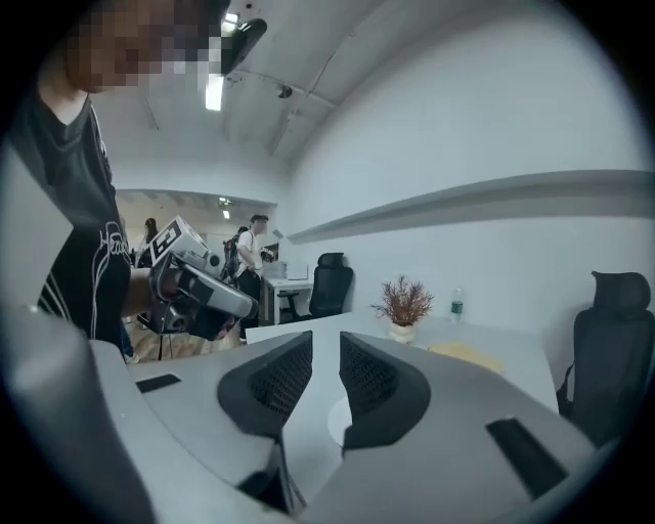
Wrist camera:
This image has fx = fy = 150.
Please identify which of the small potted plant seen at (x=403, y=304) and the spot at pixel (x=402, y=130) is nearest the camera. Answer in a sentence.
The small potted plant seen at (x=403, y=304) is nearer the lens.
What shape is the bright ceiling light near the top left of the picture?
A rectangle
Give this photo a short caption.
Gripper facing a white office table
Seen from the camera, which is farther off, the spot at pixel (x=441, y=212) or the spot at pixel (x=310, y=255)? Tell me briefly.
The spot at pixel (x=310, y=255), by depth.
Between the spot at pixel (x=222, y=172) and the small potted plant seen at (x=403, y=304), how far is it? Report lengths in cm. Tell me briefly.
Approximately 318.8 centimetres.
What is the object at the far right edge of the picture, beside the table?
It is a black office chair with a headrest.
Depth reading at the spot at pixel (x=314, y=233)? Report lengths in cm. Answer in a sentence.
I'd estimate 218.3 centimetres.
